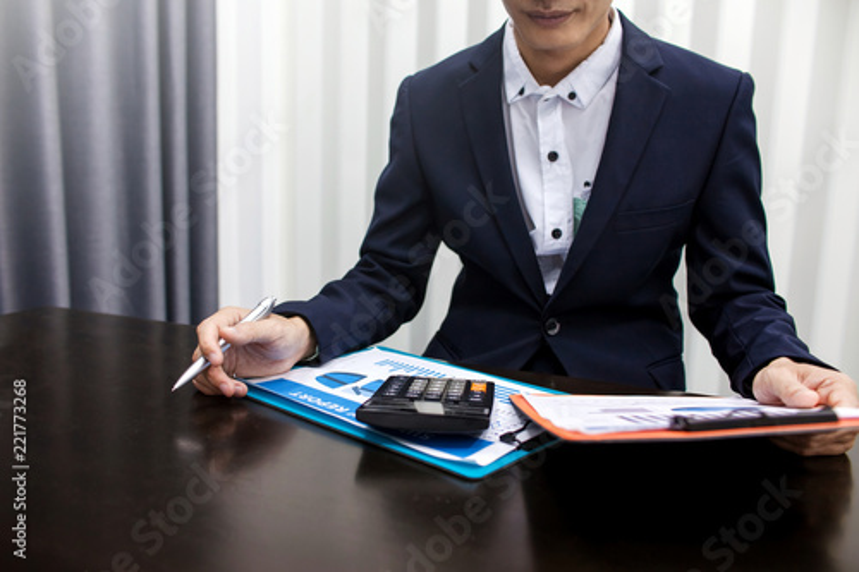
<question>Determine whether the document at [368, 378] is positioned at a distance of less than 1.8 m from the camera.</question>
<answer>yes</answer>
<question>Could you work out the distance between the blue folder at [392, 444] and the navy blue suit jacket at [612, 246] in m? A rough figure will do.</question>
<answer>0.6</answer>
<question>Is the black calculator farther from the camera than the navy blue suit jacket?</question>
<answer>no</answer>
<question>Along the viewing direction, how far away is point [858, 119] in m? A rough figure will do.</question>
<answer>1.9</answer>
<question>Is point [9, 289] nearer the camera than the blue folder at [392, 444], or is it the reverse?</question>
<answer>blue folder at [392, 444]</answer>
<question>I need to know if point [500, 139] is closer than 0.9 m to the camera.</question>
<answer>no</answer>
<question>Point [492, 73] — depth in m? A rough figure will do.</question>
<answer>1.5</answer>
